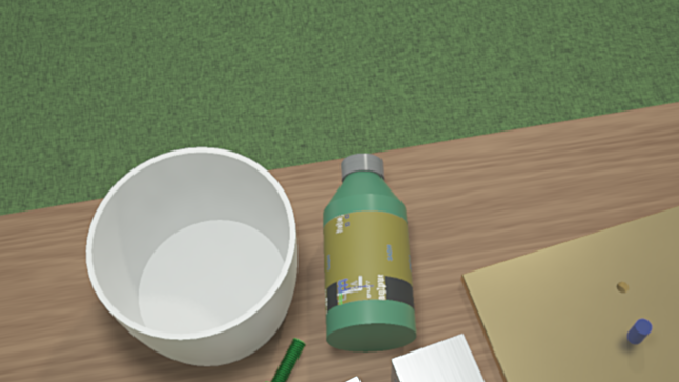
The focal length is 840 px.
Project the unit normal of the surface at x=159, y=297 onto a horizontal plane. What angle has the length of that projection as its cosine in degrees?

90

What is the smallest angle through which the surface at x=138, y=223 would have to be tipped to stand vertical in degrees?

7

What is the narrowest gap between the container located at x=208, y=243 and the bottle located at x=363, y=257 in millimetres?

18

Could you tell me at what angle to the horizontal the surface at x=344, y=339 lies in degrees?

90

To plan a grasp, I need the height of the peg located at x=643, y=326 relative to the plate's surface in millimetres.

21

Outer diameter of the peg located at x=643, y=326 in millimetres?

10

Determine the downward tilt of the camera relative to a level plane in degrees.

62

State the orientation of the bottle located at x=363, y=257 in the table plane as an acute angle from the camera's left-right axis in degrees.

88

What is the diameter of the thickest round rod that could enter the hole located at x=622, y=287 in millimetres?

8

